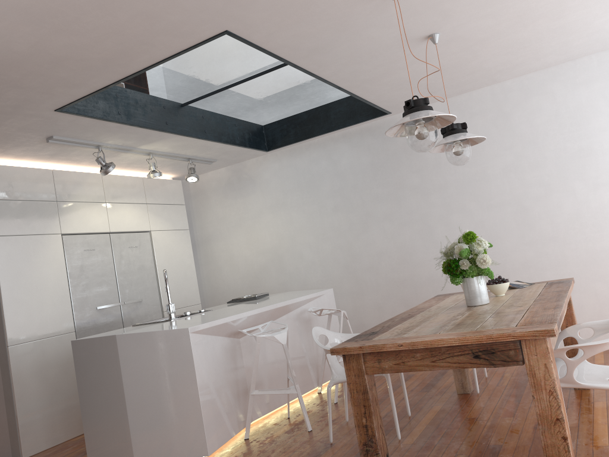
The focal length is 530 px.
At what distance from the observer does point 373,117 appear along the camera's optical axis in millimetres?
5396

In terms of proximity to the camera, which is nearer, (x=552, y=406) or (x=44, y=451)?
(x=552, y=406)

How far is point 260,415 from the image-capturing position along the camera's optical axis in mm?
4045

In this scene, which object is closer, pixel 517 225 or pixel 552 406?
pixel 552 406

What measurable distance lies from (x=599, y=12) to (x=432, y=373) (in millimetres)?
3108

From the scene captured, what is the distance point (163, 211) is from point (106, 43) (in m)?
3.42

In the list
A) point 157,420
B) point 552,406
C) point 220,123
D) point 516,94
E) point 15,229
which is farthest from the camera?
point 220,123

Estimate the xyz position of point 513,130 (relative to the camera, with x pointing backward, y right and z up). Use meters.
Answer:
(-4.88, 1.93, 0.91)

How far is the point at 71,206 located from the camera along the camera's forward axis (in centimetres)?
506

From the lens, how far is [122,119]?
13.7 ft

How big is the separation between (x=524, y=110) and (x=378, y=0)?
2503 mm

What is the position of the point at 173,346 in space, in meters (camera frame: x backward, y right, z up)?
(-3.42, -0.85, -0.76)

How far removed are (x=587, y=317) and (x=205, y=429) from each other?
3392 mm

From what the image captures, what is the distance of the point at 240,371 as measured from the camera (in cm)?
394

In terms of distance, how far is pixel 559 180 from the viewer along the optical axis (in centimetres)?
470

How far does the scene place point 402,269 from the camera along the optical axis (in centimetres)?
542

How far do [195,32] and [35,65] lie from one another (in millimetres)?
929

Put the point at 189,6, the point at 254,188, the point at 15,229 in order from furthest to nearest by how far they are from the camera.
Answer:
the point at 254,188 > the point at 15,229 > the point at 189,6

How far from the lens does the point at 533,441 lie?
2814 millimetres

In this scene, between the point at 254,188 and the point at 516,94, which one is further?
the point at 254,188

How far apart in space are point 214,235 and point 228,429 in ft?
10.8

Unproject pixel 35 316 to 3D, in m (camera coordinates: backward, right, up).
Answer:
(-4.55, -2.32, -0.76)

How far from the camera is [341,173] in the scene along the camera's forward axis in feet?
18.8
